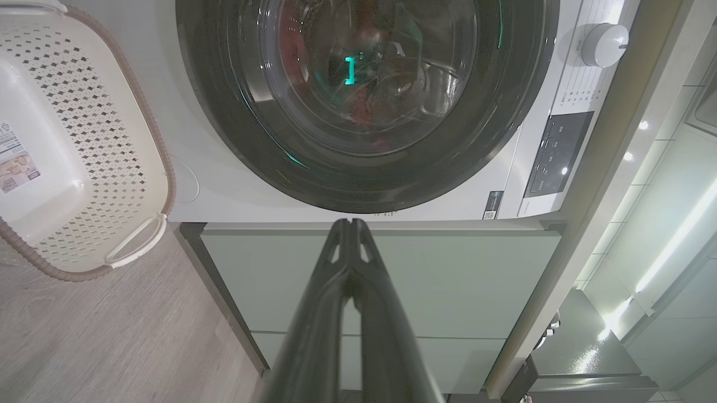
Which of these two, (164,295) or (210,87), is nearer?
(210,87)

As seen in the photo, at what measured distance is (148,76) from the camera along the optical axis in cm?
42.5

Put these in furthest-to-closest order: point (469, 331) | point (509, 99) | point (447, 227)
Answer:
1. point (469, 331)
2. point (447, 227)
3. point (509, 99)

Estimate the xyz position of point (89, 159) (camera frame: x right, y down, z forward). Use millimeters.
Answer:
(-431, -51, 429)

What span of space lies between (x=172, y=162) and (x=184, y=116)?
10.8 centimetres

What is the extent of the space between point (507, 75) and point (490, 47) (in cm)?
4.5

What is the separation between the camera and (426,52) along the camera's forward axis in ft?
1.29

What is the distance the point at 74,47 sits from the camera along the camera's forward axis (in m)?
0.34

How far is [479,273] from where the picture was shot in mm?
621

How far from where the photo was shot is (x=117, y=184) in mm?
448

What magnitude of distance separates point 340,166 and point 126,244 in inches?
13.21

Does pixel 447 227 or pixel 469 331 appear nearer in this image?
pixel 447 227

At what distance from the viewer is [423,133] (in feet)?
1.47

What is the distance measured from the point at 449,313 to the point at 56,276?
0.75m

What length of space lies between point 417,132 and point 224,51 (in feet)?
1.00

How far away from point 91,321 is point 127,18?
0.50m

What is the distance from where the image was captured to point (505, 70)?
1.230 ft

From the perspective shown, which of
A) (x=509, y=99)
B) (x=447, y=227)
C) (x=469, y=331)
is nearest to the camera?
(x=509, y=99)

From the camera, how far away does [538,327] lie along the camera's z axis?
69.3 cm

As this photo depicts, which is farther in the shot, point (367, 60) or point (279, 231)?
point (279, 231)

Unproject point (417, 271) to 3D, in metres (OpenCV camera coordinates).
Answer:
(0.137, 0.182, 0.620)

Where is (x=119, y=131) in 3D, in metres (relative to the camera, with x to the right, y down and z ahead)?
(-0.371, -0.094, 0.420)

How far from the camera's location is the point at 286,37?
1.317 feet
